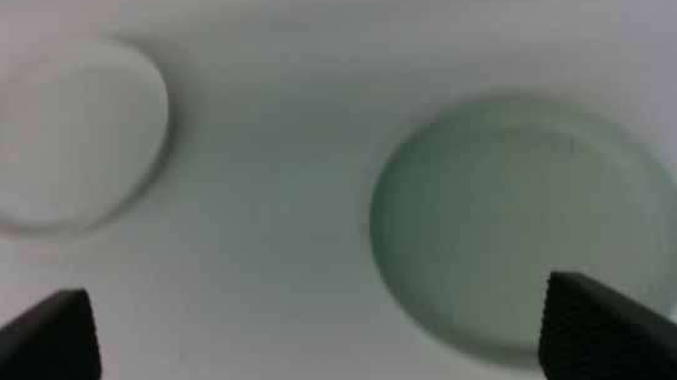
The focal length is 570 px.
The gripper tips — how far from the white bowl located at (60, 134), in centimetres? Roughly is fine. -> 41 cm
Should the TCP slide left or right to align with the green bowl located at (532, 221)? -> Right
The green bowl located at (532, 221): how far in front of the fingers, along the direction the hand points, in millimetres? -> 244 mm
